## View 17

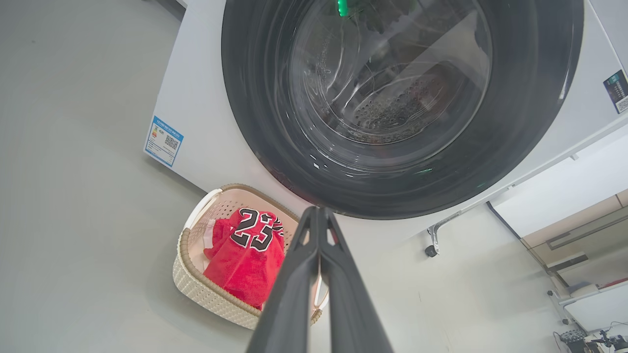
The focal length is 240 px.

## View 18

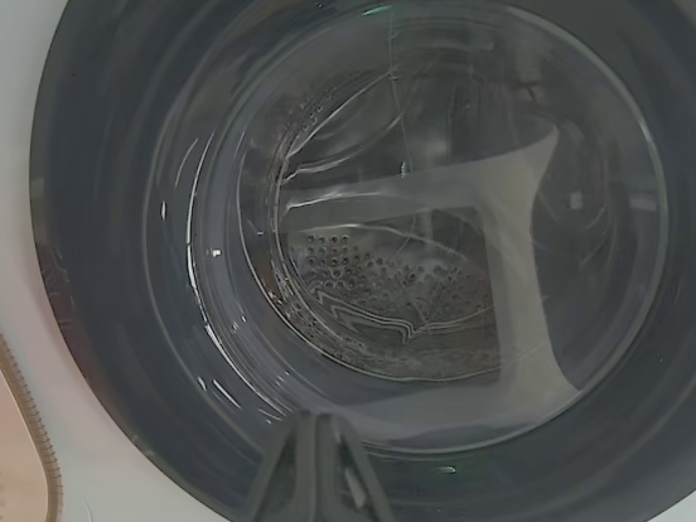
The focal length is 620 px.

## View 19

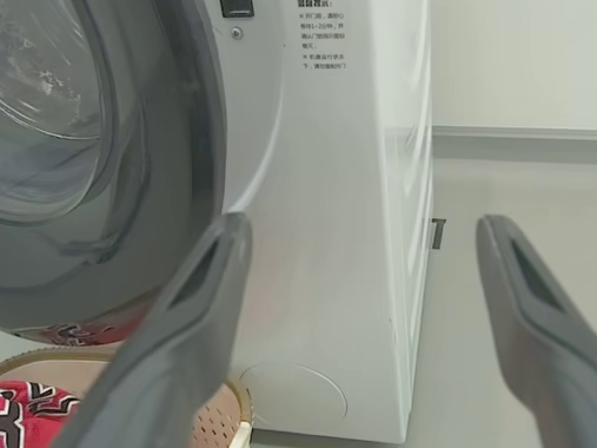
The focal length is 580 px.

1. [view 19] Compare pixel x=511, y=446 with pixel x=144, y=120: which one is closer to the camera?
Of pixel x=144, y=120 and pixel x=511, y=446, the one nearer the lens is pixel x=144, y=120.
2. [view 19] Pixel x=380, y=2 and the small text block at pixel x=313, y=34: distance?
From pixel x=380, y=2 to the small text block at pixel x=313, y=34 it is 0.04 metres.
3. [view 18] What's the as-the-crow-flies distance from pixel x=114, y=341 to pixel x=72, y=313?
Taking depth into account, pixel x=114, y=341 and pixel x=72, y=313 are 0.03 metres apart.
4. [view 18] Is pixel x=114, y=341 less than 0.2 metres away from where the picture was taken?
no
